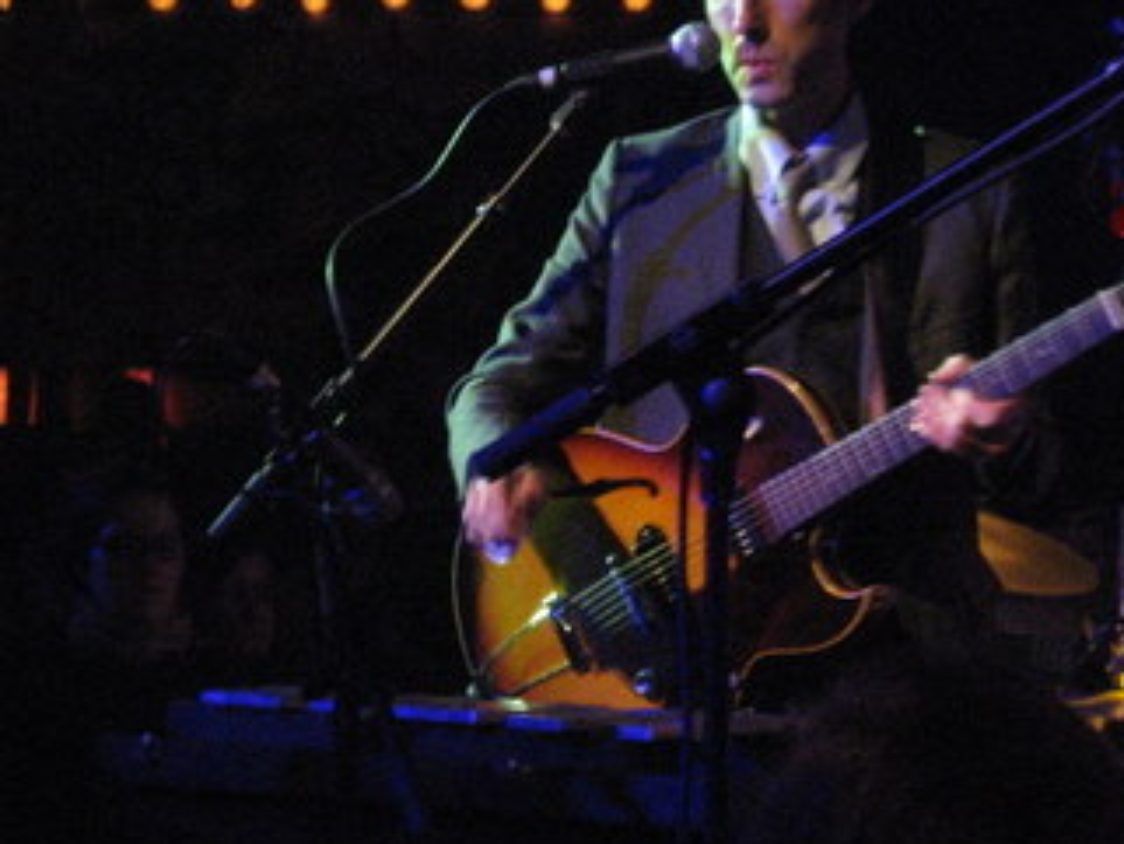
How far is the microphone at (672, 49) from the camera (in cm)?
356.1
